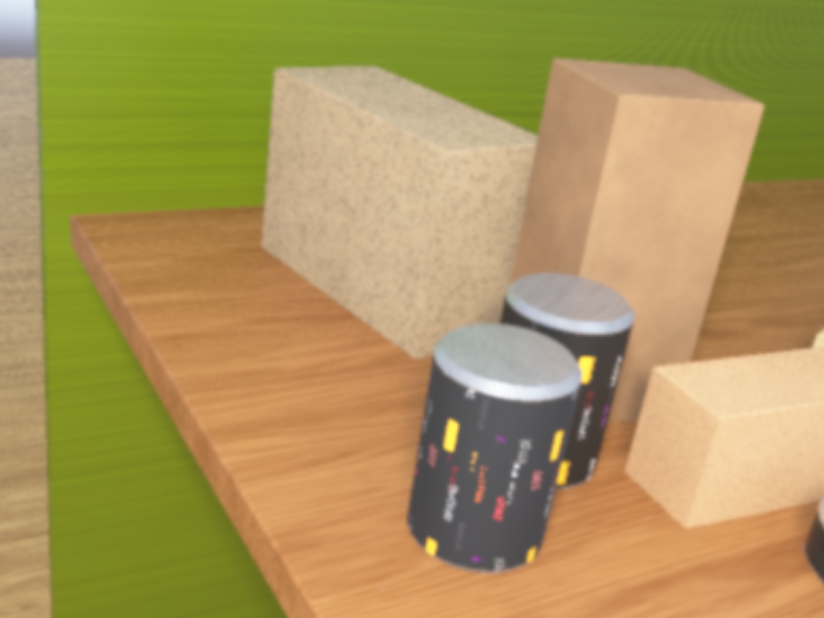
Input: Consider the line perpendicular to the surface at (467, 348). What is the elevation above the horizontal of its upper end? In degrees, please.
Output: 90
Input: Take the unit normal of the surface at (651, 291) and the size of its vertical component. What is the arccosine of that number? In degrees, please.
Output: 90
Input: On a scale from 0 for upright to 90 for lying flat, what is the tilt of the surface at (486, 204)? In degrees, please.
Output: 0
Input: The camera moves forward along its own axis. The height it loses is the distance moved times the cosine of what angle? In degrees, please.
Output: 65
